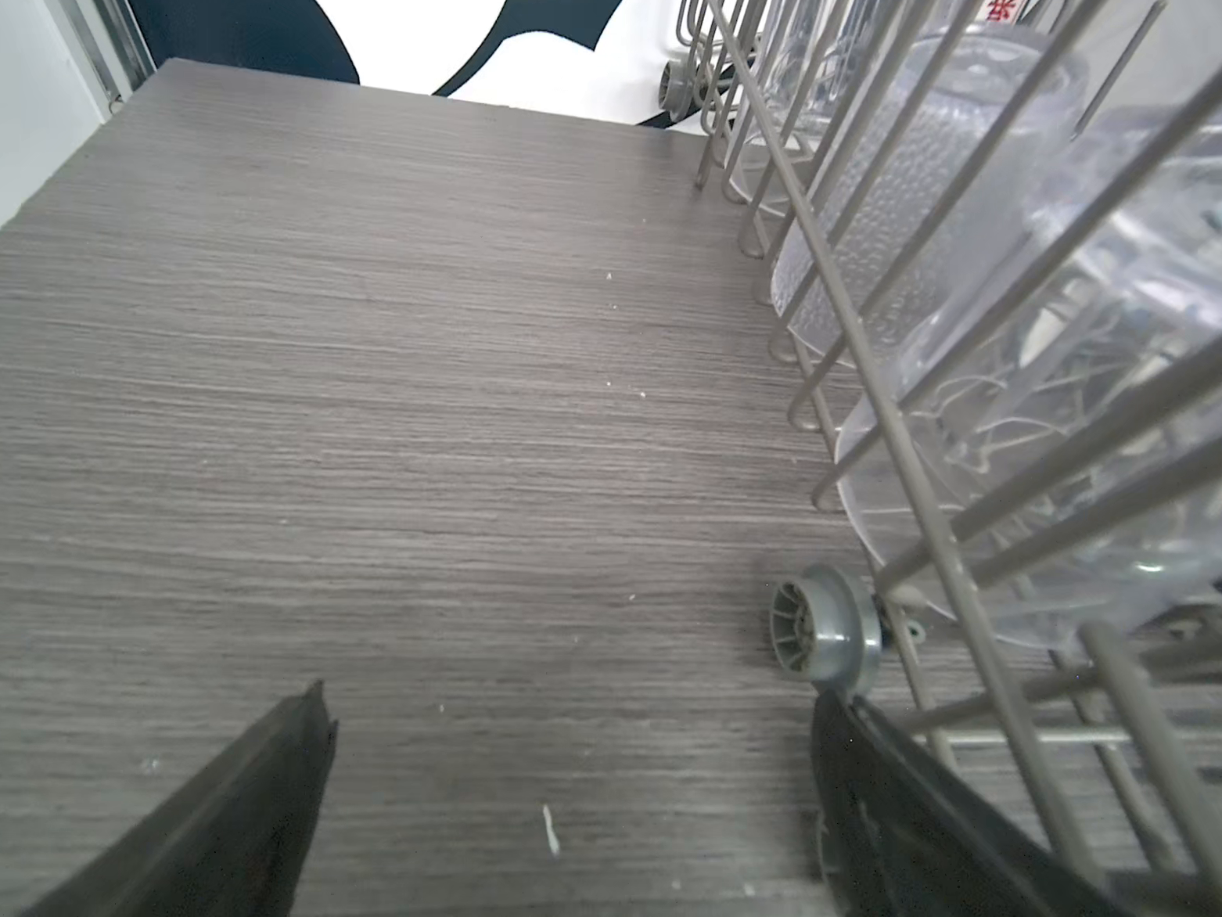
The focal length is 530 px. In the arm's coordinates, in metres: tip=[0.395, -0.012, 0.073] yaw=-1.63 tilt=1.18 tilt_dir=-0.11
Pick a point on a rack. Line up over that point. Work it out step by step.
Rack: at (727, 22)
Going straight down, the gripper lands at: (534, 783)
Error right in the picture ≈ 0.094 m
Error up in the picture ≈ 0.350 m
Picture right, in the arm's axes = (cos(yaw), sin(yaw)) = (cos(-1.63), sin(-1.63)) = (-0.059, -0.998)
Picture up, in the arm's axes = (-sin(yaw), cos(yaw)) = (0.998, -0.059)
Move = error right · picture right + error up · picture up = 0.094 · (-0.059, -0.998) + 0.350 · (0.998, -0.059) = (0.344, -0.114) m
Target = tip + move = (0.395, -0.012) + (0.344, -0.114) = (0.739, -0.126) m
Distance to move = √(0.344² + (-0.114)²) = 0.362 m
Lined up before the move (within 0.02 m)? 0.362 ≥ 0.02, so no
